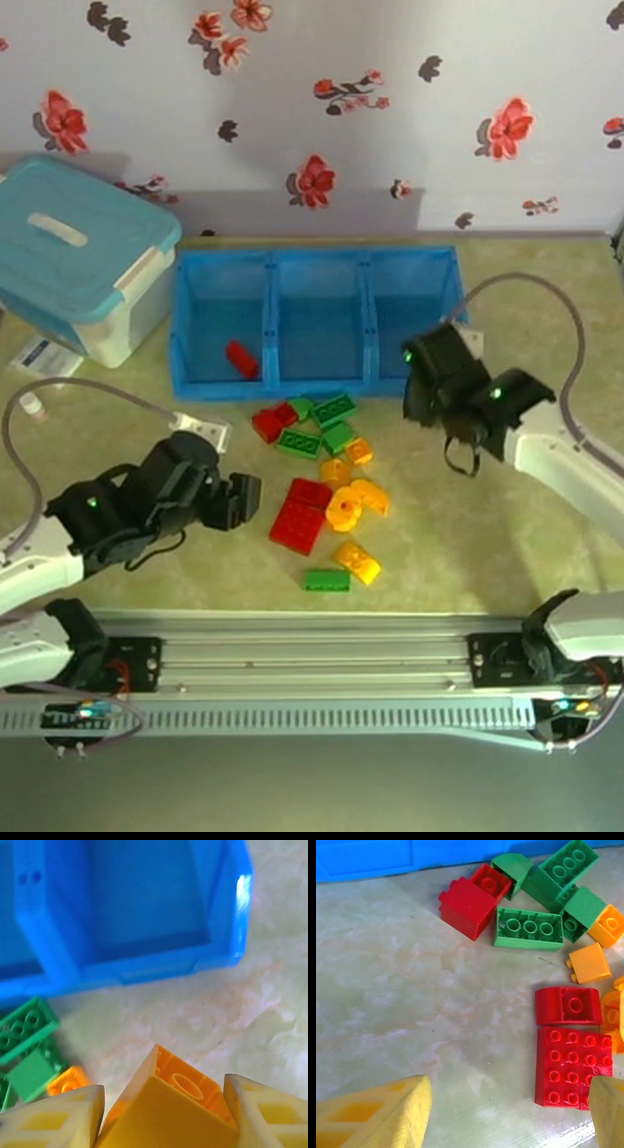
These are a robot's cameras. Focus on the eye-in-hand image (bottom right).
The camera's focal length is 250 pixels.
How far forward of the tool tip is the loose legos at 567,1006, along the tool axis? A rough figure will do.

12 centimeters

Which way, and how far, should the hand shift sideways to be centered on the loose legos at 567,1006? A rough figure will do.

right: 5 centimeters

